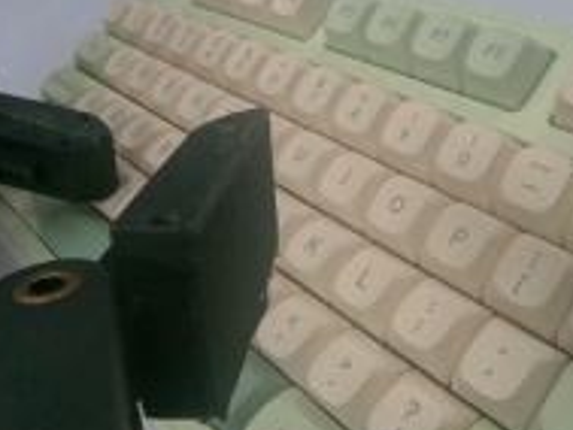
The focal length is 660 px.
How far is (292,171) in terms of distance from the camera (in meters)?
0.183

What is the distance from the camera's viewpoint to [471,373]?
0.127m

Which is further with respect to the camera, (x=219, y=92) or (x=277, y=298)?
(x=219, y=92)

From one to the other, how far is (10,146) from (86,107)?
49 mm

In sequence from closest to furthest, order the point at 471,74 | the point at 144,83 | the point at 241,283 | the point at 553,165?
the point at 241,283, the point at 553,165, the point at 471,74, the point at 144,83

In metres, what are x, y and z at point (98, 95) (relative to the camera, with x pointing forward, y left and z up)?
(0.259, 0.068, 0.045)

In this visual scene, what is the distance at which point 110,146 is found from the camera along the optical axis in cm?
21.1

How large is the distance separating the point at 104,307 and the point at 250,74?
0.151 meters

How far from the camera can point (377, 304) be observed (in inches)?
5.76

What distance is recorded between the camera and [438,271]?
5.72 inches

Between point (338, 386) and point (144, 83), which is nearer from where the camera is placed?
point (338, 386)

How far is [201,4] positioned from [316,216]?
0.127 m

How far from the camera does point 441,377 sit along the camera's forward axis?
13.2 centimetres

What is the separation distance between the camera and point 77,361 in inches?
2.52

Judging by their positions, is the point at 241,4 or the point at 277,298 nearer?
the point at 277,298

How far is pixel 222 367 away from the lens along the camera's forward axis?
8.3cm

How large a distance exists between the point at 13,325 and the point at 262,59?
15.6 cm

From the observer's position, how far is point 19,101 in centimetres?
22.3

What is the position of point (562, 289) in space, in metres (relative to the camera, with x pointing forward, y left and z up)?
(0.124, -0.054, -0.015)

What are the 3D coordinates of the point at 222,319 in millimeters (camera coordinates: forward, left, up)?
(82, 7, -12)

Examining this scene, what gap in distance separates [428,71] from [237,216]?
10.5cm

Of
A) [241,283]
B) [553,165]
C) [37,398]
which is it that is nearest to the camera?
[37,398]

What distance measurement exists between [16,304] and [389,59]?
5.35 inches
